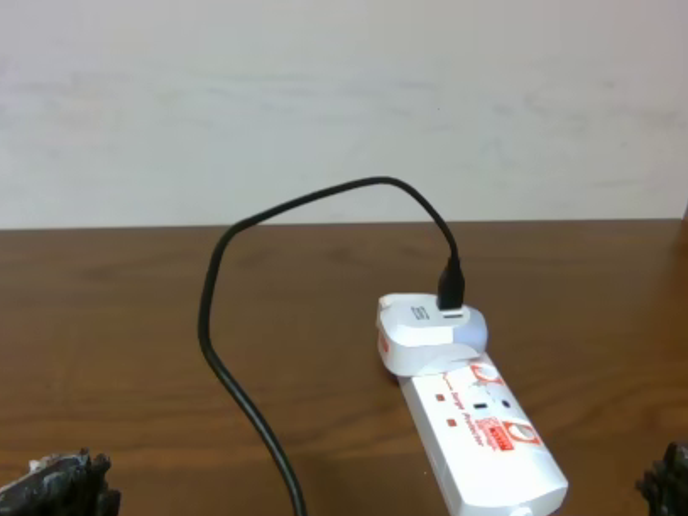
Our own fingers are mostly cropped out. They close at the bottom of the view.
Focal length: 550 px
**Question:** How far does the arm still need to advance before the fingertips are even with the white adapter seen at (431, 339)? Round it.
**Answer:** The white adapter seen at (431, 339) is 23cm ahead.

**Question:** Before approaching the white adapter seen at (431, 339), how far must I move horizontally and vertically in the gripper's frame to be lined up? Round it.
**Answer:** Go 4cm to the right and 9cm down.

